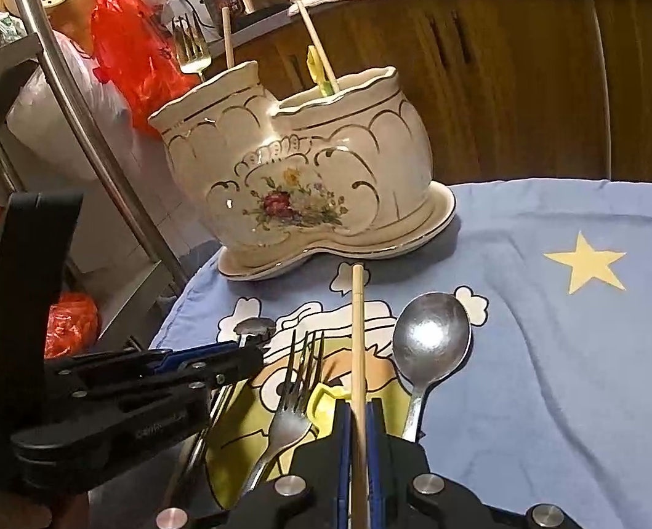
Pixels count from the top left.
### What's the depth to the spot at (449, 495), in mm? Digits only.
68

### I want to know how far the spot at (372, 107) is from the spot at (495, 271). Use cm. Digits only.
11.7

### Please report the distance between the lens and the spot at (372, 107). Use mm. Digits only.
193

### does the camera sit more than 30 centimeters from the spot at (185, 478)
No.

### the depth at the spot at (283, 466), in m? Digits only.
0.156

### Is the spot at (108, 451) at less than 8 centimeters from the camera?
No.

